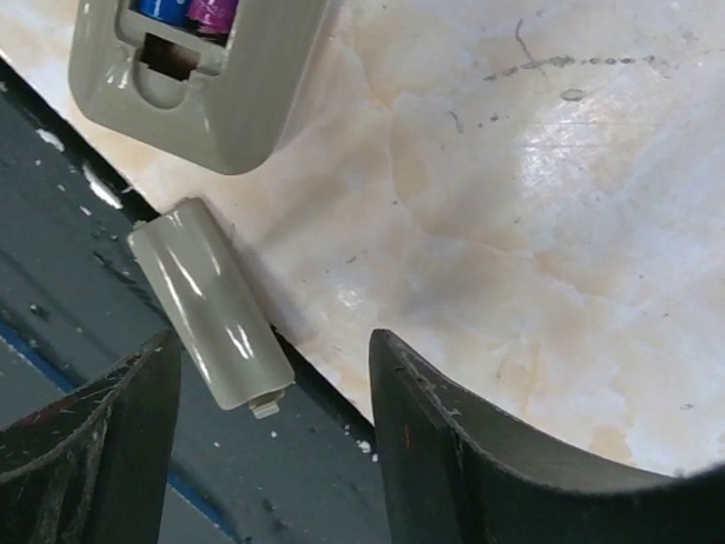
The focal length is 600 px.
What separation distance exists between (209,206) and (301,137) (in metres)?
0.03

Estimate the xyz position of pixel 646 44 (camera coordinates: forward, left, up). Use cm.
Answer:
(12.5, -5.6, 4.5)

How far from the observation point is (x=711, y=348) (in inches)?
6.04

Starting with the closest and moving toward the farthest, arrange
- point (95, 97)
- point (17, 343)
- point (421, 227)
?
point (95, 97)
point (421, 227)
point (17, 343)

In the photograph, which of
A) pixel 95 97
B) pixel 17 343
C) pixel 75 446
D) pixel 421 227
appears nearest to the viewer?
pixel 75 446

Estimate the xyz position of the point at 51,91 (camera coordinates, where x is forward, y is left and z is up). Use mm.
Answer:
(141, 79, 46)

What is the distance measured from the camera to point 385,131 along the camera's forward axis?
0.14 meters

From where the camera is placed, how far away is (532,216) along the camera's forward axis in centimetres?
14.3

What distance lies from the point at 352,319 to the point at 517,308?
0.136 ft

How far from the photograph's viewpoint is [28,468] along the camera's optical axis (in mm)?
62

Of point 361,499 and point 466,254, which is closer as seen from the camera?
point 466,254

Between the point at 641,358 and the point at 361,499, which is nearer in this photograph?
the point at 641,358

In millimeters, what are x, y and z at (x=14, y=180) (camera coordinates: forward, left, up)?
(152, 95, 25)

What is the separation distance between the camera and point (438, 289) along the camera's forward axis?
0.507 ft

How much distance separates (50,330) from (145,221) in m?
0.05

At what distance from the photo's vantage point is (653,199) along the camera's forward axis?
13.9cm

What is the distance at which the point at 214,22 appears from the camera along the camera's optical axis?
111 millimetres

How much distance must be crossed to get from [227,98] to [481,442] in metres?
0.08

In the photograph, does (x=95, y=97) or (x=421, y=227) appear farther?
(x=421, y=227)

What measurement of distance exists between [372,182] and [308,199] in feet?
0.05

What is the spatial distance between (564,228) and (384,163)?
0.144 ft

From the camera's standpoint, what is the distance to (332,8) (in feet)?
0.42

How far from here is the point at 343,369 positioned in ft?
0.56
